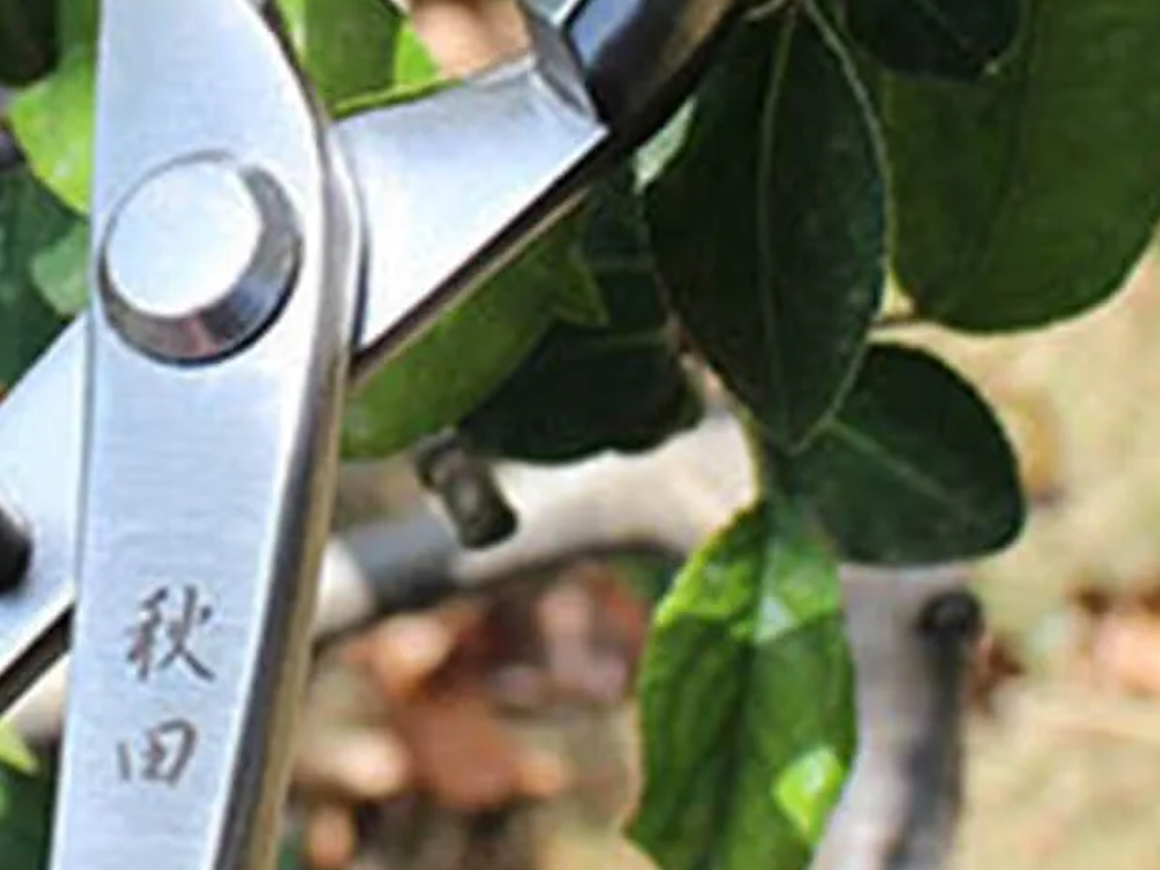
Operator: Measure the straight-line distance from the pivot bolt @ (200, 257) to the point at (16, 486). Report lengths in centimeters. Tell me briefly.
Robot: approx 2.8 cm
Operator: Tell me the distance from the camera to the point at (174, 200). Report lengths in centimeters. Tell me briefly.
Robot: Approximately 40.0 cm.
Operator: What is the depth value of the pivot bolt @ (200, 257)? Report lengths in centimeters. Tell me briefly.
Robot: 39.6 cm or so.
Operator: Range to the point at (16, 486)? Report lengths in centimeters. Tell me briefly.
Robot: 41.2 cm, roughly.
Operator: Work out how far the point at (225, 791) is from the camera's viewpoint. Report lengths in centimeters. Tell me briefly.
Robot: 38.5 cm from the camera.
